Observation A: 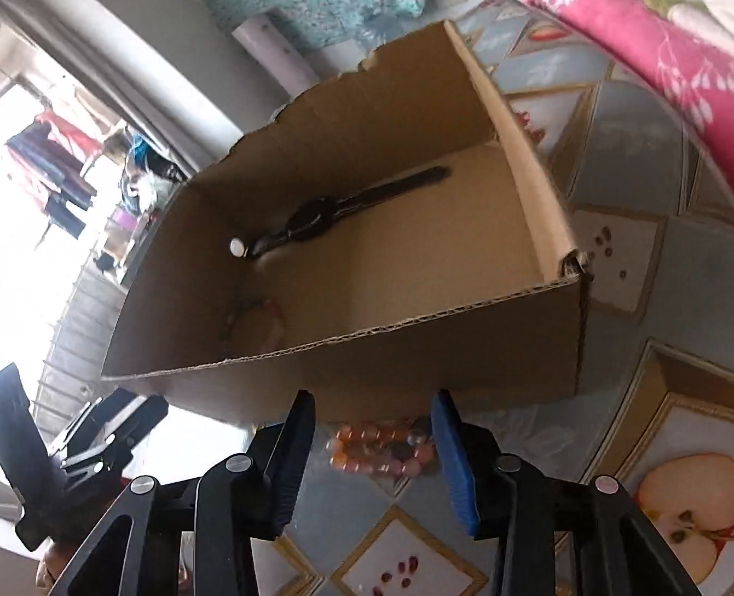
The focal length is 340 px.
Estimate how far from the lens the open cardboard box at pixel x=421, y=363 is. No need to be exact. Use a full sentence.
The picture puts the open cardboard box at pixel x=421, y=363 at a depth of 10cm.
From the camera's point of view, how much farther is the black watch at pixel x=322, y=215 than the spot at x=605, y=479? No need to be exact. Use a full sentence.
The depth of the black watch at pixel x=322, y=215 exceeds that of the spot at x=605, y=479 by 22cm.
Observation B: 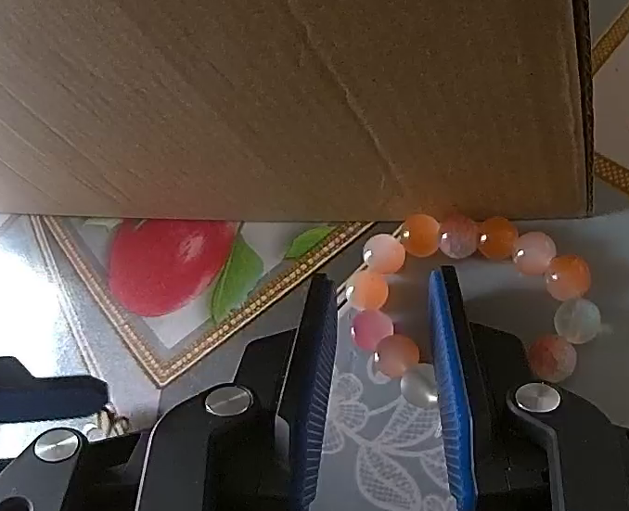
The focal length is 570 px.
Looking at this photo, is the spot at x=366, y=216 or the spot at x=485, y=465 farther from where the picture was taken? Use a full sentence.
Comparing the spot at x=485, y=465 and the spot at x=366, y=216, the more distant object is the spot at x=366, y=216.
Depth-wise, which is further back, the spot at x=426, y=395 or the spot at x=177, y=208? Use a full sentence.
Of the pair the spot at x=426, y=395 and the spot at x=177, y=208, the one farther out is the spot at x=177, y=208.
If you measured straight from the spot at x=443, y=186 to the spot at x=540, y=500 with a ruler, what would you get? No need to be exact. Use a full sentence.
Measured point to point, the spot at x=443, y=186 and the spot at x=540, y=500 are 8cm apart.
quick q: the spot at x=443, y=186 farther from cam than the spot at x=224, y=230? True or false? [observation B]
false
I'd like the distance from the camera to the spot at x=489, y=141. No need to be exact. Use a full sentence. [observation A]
From the lens, the spot at x=489, y=141 is about 22cm away.
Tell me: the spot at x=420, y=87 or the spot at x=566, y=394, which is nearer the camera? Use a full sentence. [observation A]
Between the spot at x=420, y=87 and the spot at x=566, y=394, the one more in the foreground is the spot at x=566, y=394.
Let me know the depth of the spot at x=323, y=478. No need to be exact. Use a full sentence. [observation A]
The estimated depth of the spot at x=323, y=478 from the camera is 17cm.
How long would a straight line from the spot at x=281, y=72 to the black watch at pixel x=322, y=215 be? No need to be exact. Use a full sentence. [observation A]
The distance of the spot at x=281, y=72 from the black watch at pixel x=322, y=215 is about 174cm.
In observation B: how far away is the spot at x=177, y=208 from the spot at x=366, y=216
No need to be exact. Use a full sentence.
Between the spot at x=366, y=216 and the spot at x=177, y=208, the distance is 7cm.
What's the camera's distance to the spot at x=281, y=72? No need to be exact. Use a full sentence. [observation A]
Seen from the camera, the spot at x=281, y=72 lies at a depth of 150cm.
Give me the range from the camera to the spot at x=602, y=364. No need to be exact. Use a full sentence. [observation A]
The spot at x=602, y=364 appears at a camera distance of 12cm.
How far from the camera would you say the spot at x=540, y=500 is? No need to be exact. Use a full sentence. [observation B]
Seen from the camera, the spot at x=540, y=500 lies at a depth of 7cm.
